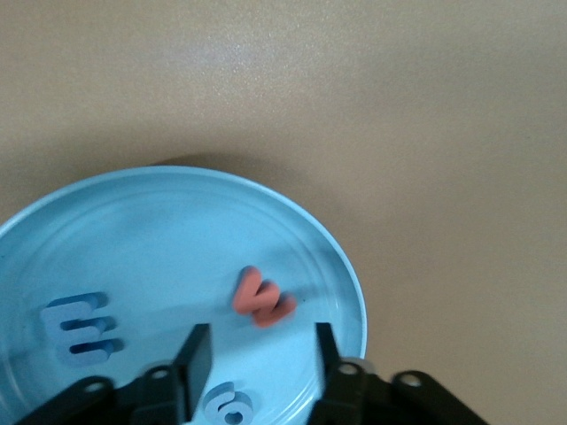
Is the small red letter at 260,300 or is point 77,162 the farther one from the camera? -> the small red letter at 260,300
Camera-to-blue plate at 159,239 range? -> ~170 millimeters
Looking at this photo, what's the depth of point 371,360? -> ~224 millimeters
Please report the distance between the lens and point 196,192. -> ~163 millimeters
